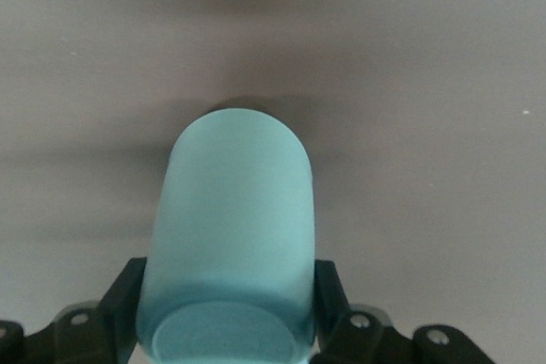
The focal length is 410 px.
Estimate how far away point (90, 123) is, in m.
0.204
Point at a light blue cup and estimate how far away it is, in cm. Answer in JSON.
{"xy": [224, 317], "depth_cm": 11.9}
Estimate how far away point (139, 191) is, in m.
0.223
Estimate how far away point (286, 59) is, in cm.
18.9
